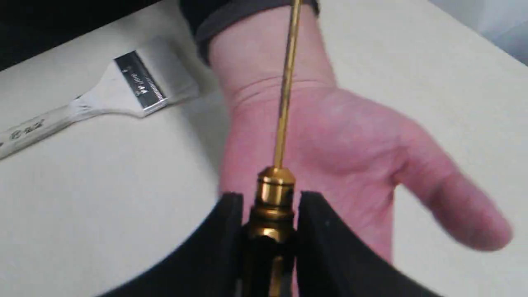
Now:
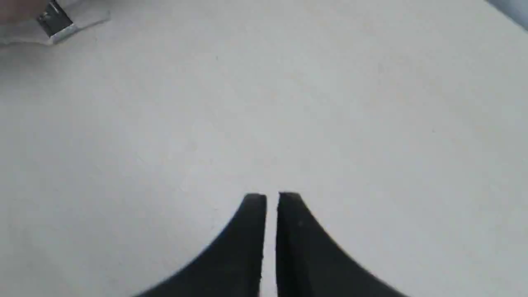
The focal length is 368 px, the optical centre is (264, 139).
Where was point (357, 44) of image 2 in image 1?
[438, 133]
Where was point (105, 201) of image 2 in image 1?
hidden
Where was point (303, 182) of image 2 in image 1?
hidden
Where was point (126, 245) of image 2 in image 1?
out of view
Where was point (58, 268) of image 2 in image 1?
out of view
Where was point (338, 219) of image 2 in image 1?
out of view
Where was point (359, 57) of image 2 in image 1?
[440, 146]
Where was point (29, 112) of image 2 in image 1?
[113, 178]
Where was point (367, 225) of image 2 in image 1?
out of view
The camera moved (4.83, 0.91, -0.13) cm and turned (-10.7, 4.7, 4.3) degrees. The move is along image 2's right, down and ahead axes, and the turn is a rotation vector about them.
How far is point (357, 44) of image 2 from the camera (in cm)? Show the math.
In image 1: (438, 133)
Lens distortion: small
Corrected for the turn = (438, 133) rotated by (10.7, -4.7, -4.3) degrees = (402, 53)
Parallax in x = 402 − 357 = 45 px
Pixels from centre = 402 − 264 = 138 px
Depth = (focal length × move right − pixels from centre × move ahead) ÷ parallax = (368 × 4.83 − 138 × (-0.13)) ÷ 45 = (1777.44 − (-17.94)) ÷ 45 = 1795.38 ÷ 45 = 39.9 cm
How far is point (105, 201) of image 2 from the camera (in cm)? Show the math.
In image 1: hidden, so can't triangulate
Estimated depth ≈ 32.9 cm
